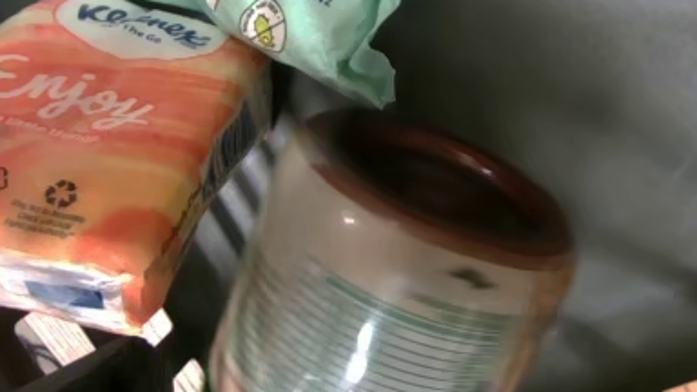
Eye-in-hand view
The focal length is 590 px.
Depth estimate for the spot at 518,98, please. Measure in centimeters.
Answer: Roughly 15.9 centimeters.
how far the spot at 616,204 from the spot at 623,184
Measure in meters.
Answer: Roughly 0.007 meters in a straight line.
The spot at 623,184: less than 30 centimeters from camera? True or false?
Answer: True.
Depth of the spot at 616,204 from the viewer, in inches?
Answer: Maybe 6.5 inches.
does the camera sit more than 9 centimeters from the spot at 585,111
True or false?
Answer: True.
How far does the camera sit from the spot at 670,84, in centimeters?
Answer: Close to 14.8 centimeters.
